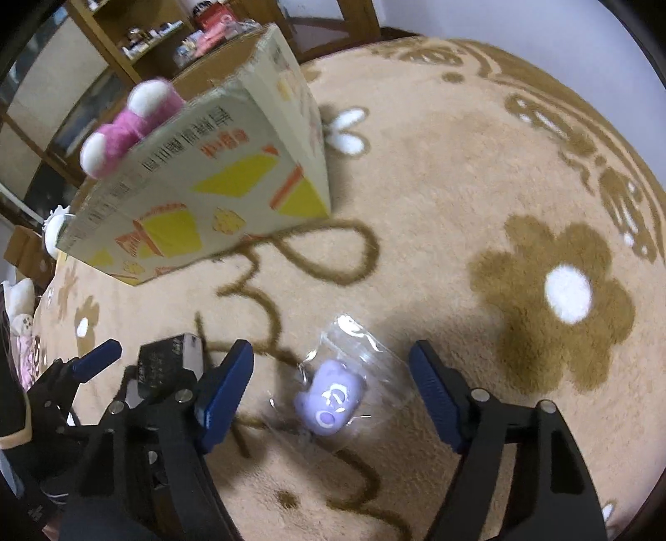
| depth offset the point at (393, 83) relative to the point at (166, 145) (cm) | 11.6 |
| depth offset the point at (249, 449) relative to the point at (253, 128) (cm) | 3.2 |
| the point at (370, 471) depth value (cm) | 10.7 |
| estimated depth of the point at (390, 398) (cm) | 11.6 |
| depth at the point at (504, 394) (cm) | 9.8 |
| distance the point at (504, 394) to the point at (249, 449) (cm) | 15.0 |
